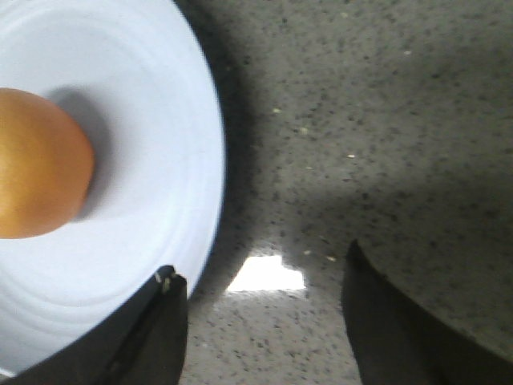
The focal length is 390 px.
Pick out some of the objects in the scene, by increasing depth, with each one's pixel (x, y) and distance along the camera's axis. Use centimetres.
- orange fruit: [46, 160]; 17.9 cm
- white plate: [135, 74]; 21.4 cm

